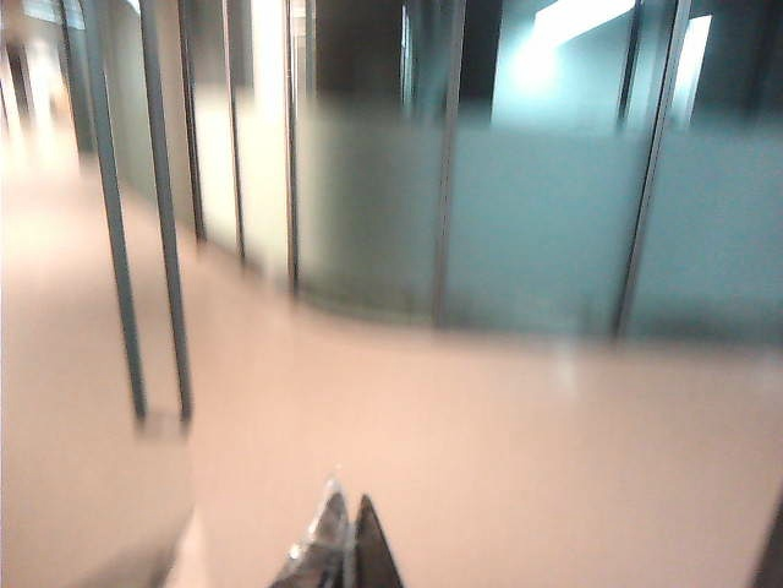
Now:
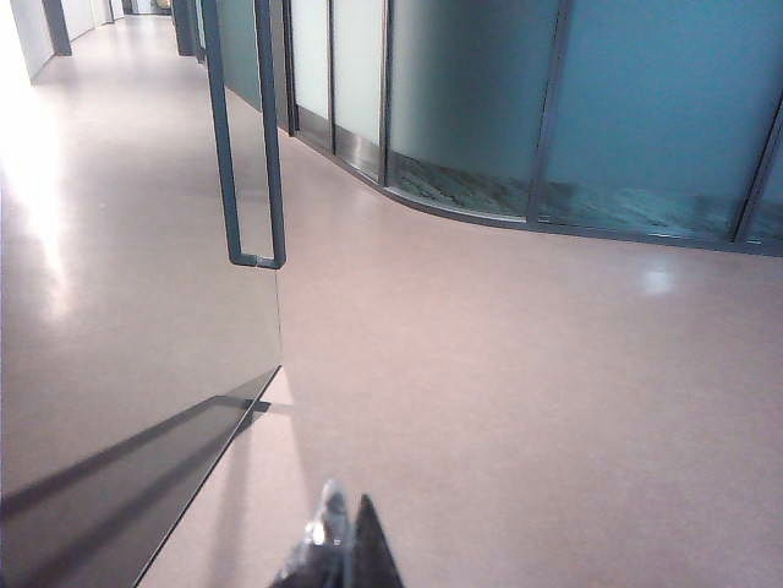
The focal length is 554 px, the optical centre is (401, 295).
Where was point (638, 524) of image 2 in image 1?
out of view
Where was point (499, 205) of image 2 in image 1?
[406, 315]
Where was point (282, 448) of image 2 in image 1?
out of view
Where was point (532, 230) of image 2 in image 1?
[439, 333]
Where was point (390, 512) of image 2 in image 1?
out of view
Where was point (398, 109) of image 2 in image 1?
[304, 226]
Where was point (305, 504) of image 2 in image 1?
out of view
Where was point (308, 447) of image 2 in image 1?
out of view
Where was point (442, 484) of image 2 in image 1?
out of view
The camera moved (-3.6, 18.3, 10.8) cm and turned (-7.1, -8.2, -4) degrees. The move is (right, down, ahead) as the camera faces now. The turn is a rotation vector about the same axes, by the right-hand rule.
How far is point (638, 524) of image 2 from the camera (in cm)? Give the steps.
In image 1: out of view, so can't triangulate
Depth ≈ 116.4 cm
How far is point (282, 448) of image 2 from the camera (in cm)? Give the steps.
In image 1: out of view, so can't triangulate
Depth ≈ 136.3 cm
